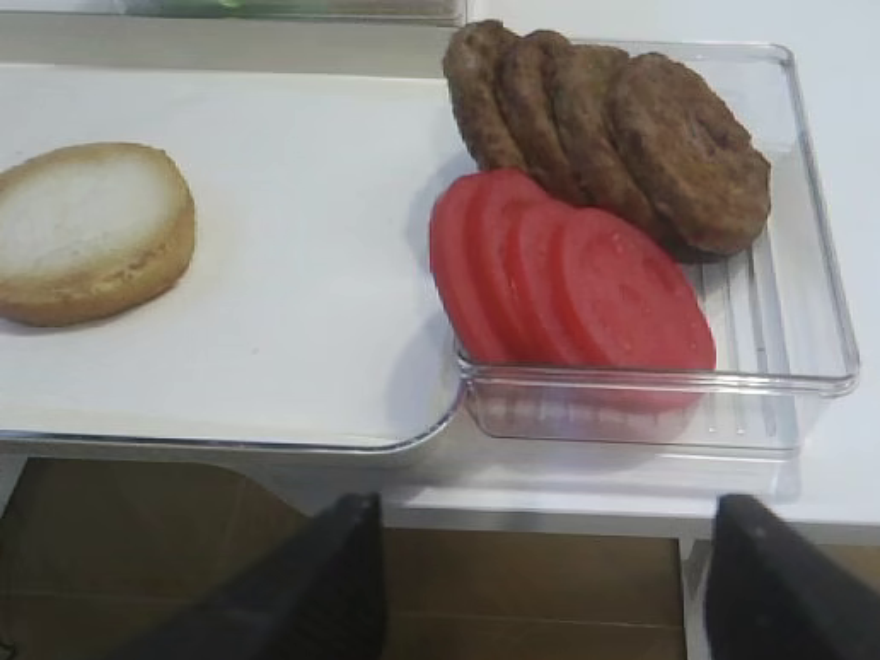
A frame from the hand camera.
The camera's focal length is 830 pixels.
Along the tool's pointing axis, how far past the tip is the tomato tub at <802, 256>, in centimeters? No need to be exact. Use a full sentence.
The approach depth from the fingertips to the tomato tub at <802, 256> is about 25 centimeters.
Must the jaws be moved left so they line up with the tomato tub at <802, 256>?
No.
